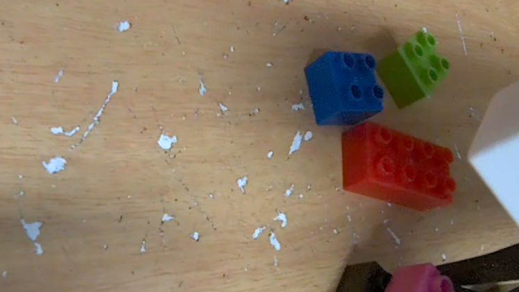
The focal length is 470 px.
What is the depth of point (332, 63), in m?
0.243
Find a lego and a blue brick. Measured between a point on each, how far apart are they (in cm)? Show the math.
Lego: pixel (393, 168), depth: about 24.1 cm
Blue brick: pixel (343, 84), depth: about 24.2 cm
Offset in the image plane: about 4.8 cm
Depth offset = 24.2 - 24.1 = 0.1 cm
Total distance = sqrt(offset in the image plane^2 + depth offset^2) = sqrt(4.8^2 + 0.1^2) = 4.8 cm
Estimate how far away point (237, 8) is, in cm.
24.5
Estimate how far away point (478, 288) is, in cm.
24.5
